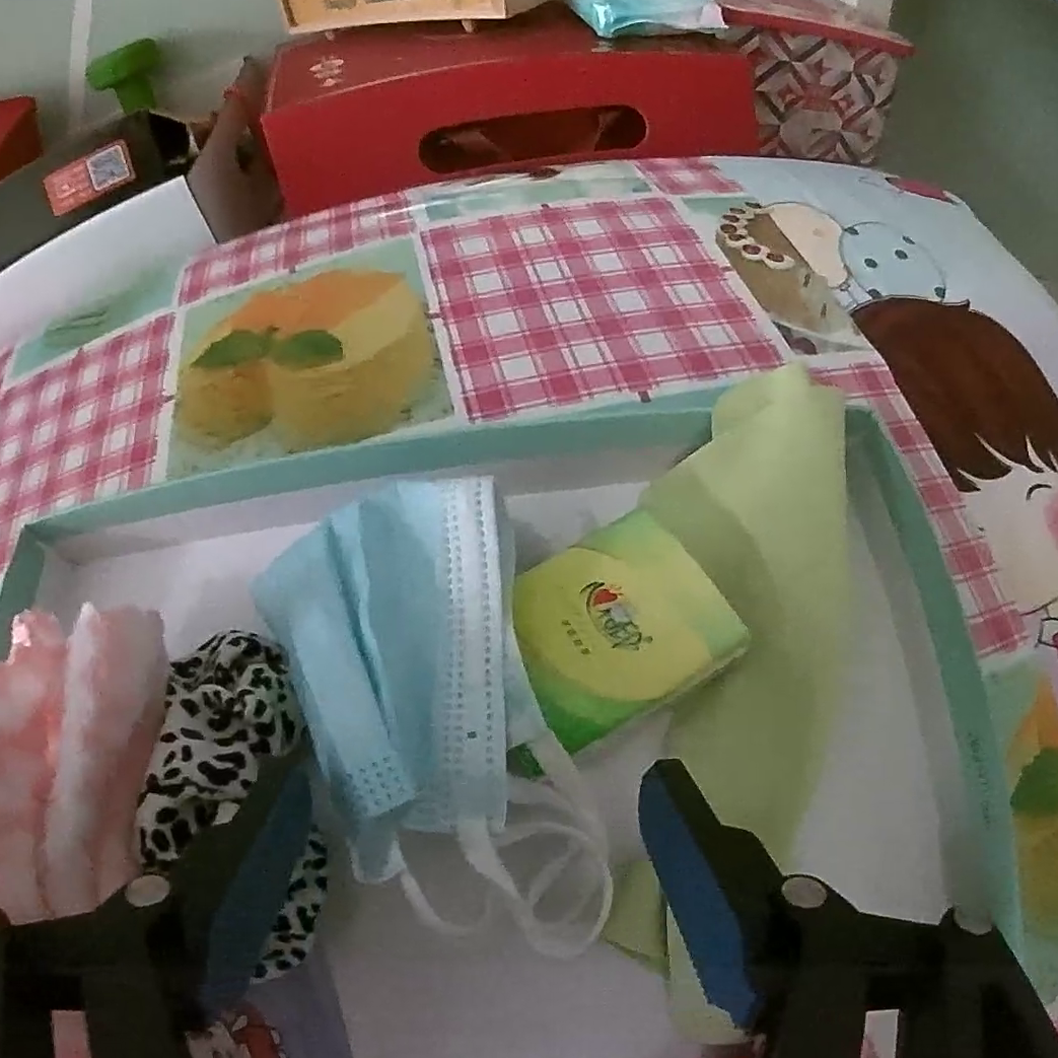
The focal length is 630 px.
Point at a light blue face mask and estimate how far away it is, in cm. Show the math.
Position in the image: (386, 608)
Edges: (323, 775), (534, 700)
Size in the image = sqrt((534 - 323)^2 + (775 - 700)^2) = 224 px
True size ≈ 4.8 cm
Depth = focal length * true size / size in the image = 630 * 4.8 / 224 = 13.5 cm
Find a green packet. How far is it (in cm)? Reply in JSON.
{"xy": [618, 622], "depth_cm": 14.6}
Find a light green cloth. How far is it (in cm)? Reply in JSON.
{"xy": [759, 503], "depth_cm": 15.5}
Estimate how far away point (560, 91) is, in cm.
29.6
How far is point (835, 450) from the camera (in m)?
0.15
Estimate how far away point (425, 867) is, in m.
0.15
